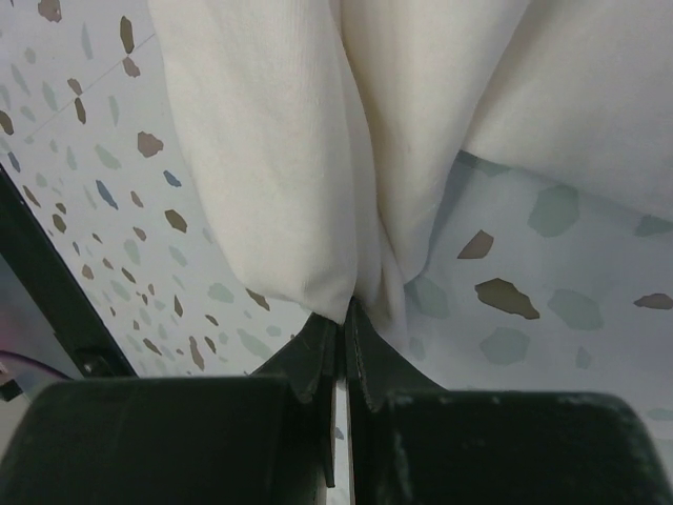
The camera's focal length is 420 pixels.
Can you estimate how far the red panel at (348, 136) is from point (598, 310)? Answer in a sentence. This photo doesn't show any red panel.
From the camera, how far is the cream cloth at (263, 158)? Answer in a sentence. The cream cloth at (263, 158) has a depth from the camera of 11.2 centimetres.
